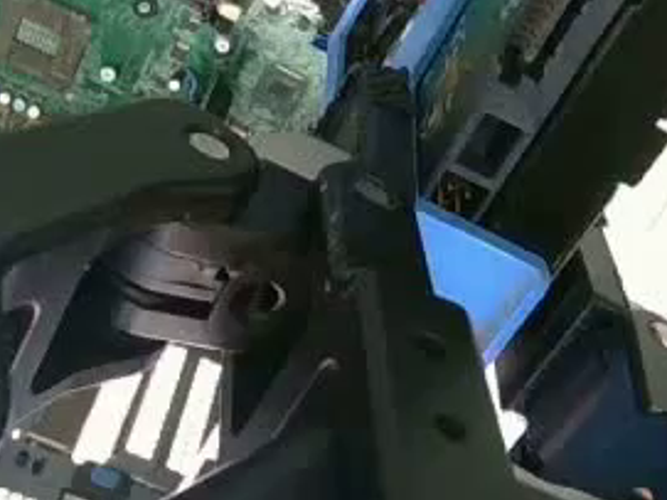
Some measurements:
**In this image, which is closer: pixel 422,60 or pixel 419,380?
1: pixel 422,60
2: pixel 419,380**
2: pixel 419,380

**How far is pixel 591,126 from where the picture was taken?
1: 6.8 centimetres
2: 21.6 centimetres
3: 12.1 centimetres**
3: 12.1 centimetres

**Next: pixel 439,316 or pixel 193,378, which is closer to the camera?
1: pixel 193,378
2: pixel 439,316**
2: pixel 439,316

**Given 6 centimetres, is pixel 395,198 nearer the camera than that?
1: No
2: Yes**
1: No

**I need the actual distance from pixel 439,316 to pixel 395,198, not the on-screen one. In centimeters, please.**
2.6 centimetres.

